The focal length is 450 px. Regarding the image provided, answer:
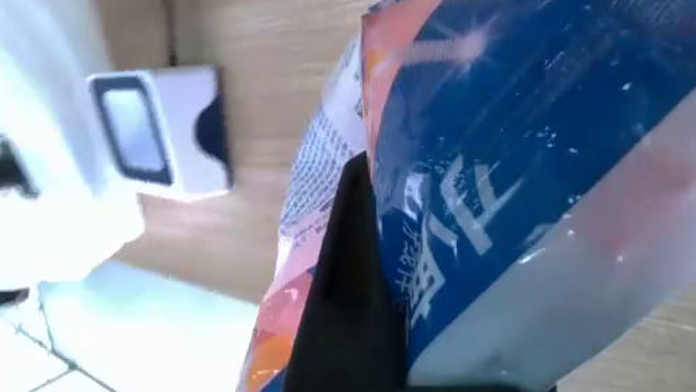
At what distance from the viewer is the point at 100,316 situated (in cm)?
241.8

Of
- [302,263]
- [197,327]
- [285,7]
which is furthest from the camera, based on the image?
[197,327]

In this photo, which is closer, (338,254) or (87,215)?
(338,254)

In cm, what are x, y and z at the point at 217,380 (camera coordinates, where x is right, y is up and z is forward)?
(-54.3, -77.1, 188.4)

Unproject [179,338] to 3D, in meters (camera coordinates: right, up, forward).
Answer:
(-0.745, -0.631, 1.991)

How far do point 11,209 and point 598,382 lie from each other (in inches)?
21.83

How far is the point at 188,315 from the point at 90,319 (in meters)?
0.975

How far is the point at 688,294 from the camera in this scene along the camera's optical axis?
0.234 m

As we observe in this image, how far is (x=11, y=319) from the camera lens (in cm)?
310.5

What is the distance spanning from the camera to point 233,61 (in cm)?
38.2

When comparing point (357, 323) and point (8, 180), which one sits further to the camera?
point (8, 180)

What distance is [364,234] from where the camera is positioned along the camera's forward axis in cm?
8.7

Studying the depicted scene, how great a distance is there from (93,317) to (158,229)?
2.375 m

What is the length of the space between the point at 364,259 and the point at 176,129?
0.309 metres

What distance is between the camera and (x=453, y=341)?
0.220ft

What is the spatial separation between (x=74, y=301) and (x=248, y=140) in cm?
271.3

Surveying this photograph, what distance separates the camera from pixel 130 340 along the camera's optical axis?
2.261 m

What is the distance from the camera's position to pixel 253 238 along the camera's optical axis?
41.9 cm

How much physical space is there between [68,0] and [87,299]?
2.484 metres

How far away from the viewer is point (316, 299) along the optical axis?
0.079 meters

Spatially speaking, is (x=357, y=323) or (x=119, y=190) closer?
(x=357, y=323)

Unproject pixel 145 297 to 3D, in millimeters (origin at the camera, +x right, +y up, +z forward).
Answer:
(-934, -468, 2083)

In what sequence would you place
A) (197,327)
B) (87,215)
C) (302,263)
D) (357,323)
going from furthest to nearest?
1. (197,327)
2. (87,215)
3. (302,263)
4. (357,323)
